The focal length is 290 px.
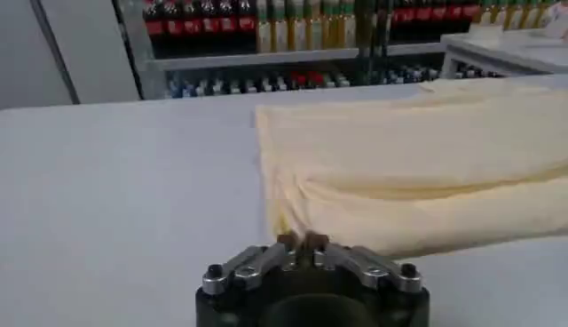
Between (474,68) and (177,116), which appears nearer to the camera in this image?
(177,116)

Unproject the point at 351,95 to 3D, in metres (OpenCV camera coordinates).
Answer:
(0.123, -0.133, 0.544)

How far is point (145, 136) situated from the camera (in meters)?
0.419

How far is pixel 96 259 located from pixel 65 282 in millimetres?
23

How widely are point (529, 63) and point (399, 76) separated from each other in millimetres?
655

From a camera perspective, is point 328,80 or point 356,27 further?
point 328,80

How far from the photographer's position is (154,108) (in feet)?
1.679

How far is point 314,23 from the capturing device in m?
1.197

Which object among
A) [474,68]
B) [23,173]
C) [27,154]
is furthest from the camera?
[474,68]

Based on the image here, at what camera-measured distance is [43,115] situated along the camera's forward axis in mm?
498

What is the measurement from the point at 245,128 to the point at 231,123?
0.032 m

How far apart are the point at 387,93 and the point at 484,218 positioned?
34.4 centimetres

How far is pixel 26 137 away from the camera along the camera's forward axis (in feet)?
1.404

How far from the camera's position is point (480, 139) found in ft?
1.247

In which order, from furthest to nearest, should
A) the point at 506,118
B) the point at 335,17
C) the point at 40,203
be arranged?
the point at 335,17 > the point at 506,118 > the point at 40,203

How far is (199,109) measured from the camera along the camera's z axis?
50.3 centimetres

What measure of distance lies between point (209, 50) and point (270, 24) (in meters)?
0.268

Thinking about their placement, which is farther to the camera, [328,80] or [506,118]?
[328,80]

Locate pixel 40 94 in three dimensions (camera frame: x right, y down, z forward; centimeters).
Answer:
(-146.4, -43.5, 173.9)

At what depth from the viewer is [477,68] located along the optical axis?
4.474ft

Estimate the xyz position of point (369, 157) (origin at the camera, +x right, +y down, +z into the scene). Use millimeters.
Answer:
(100, -11, 348)

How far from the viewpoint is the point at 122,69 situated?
1728mm

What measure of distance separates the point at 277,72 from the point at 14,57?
1486 millimetres
